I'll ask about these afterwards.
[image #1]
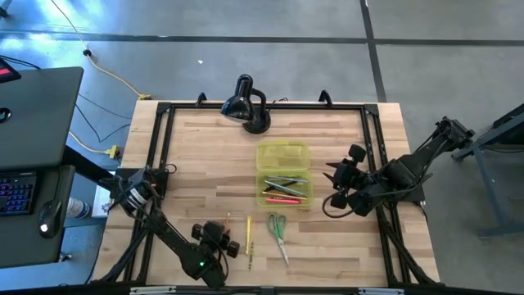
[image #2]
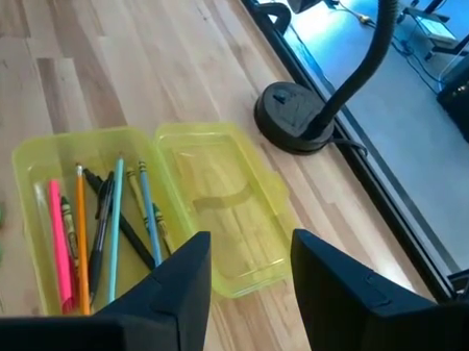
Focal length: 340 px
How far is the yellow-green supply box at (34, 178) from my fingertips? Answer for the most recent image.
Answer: 31.9 cm
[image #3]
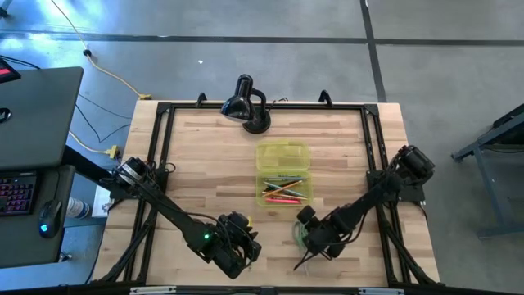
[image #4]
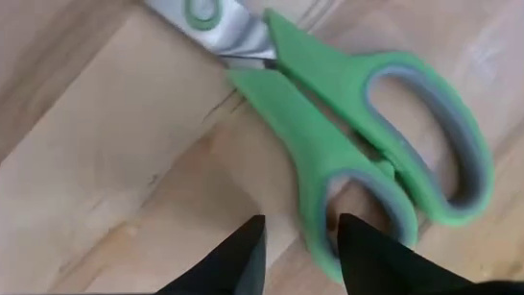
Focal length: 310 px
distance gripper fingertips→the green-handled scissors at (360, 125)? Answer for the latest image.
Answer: 4.0 cm
